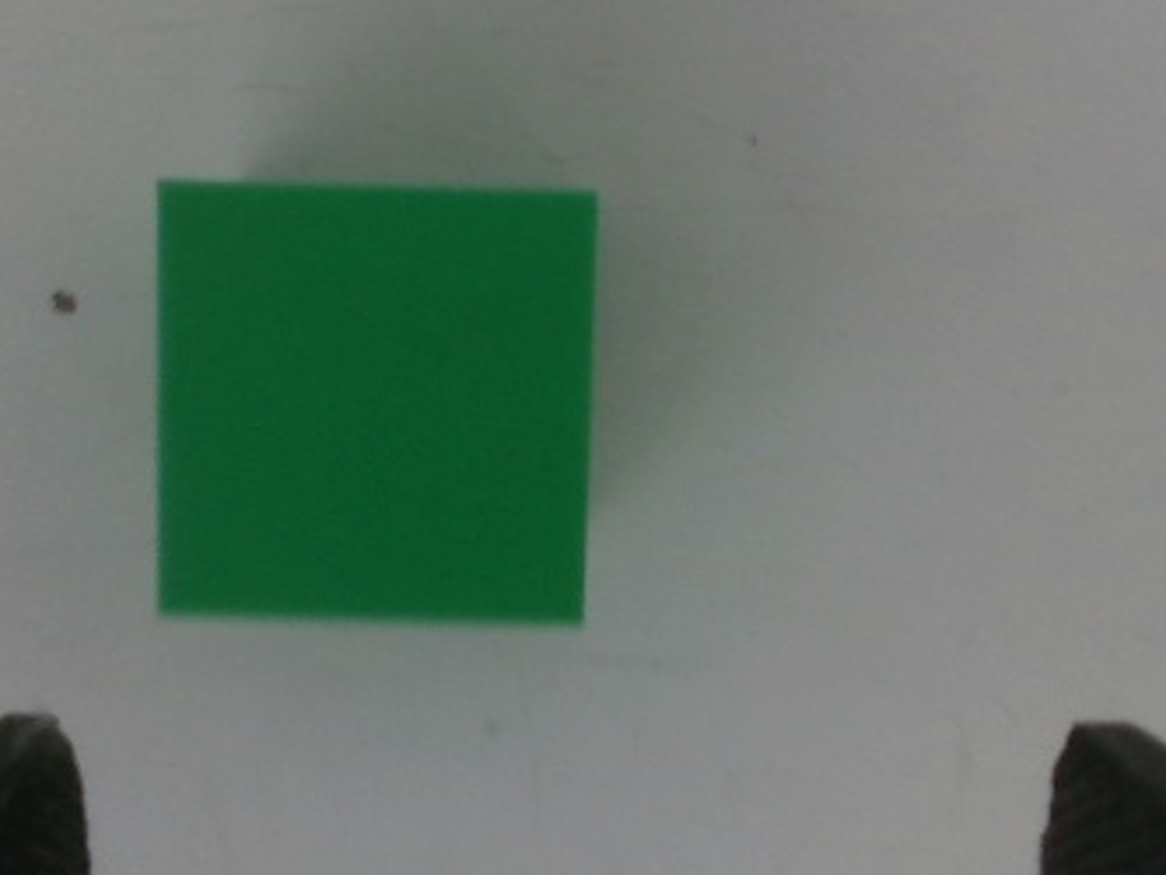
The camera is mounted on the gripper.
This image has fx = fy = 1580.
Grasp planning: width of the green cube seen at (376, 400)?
Approximately 50 mm

